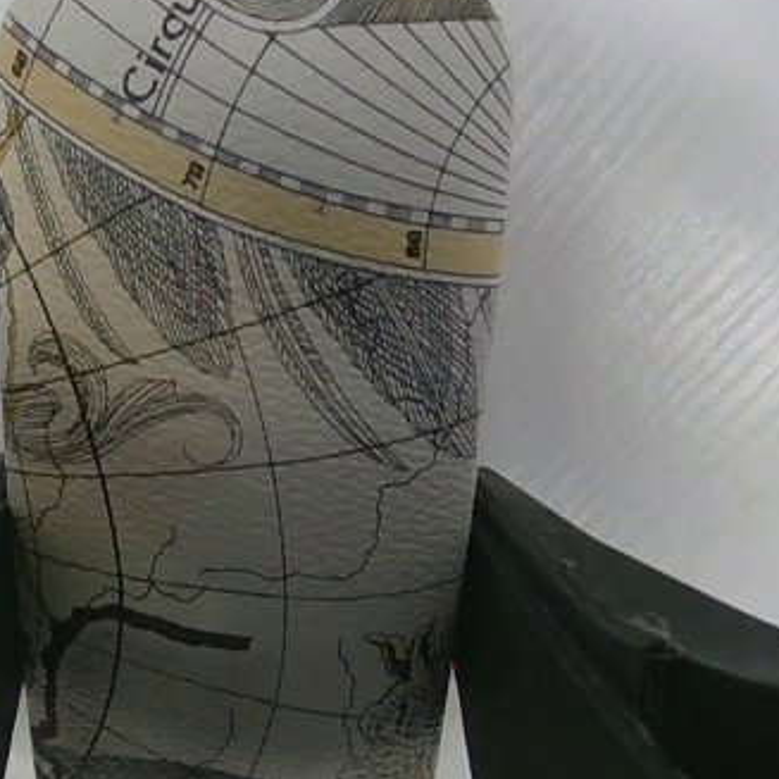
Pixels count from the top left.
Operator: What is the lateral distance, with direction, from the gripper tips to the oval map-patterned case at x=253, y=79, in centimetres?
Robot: 0.2 cm right
